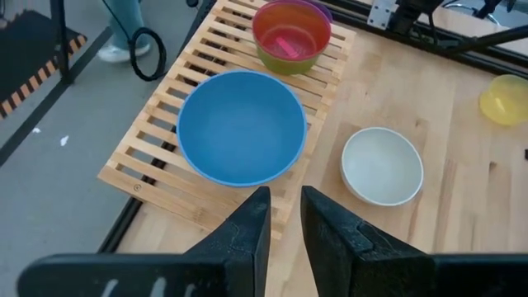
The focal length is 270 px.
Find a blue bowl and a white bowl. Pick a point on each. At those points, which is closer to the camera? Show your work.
Blue bowl: at (241, 124), depth ≈ 35.6 cm
White bowl: at (382, 167), depth ≈ 53.0 cm
Depths: 35.6 < 53.0
Closer: blue bowl
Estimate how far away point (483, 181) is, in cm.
55.8
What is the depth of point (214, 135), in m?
0.346
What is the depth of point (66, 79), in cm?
154.7
